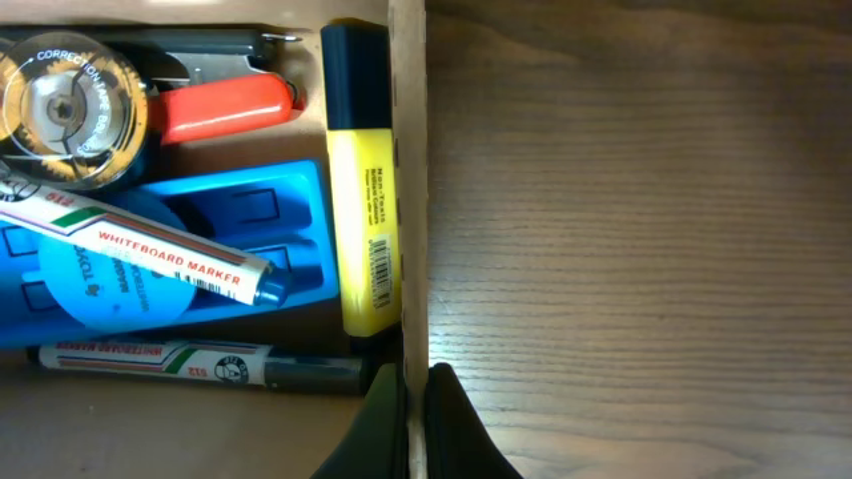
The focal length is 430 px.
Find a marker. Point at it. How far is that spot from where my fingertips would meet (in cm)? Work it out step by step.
Where the fingertips would meet: at (421, 396), depth ≈ 9.5 cm
Marker: at (214, 361), depth ≈ 15.8 cm
Ahead = object depth − fingertip depth = 15.8 − 9.5 = 6.3 cm
Right of the fingertips ≈ -7.6 cm
Down from the fingertips ≈ 1.1 cm
Total distance = √(ahead² + right² + down²) = √(6.3² + (-7.6)² + 1.1²) = 9.9 cm
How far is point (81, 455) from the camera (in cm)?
13.2
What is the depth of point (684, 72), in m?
0.165
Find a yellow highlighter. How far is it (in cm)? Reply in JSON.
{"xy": [356, 64], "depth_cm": 13.8}
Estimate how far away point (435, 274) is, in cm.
18.1
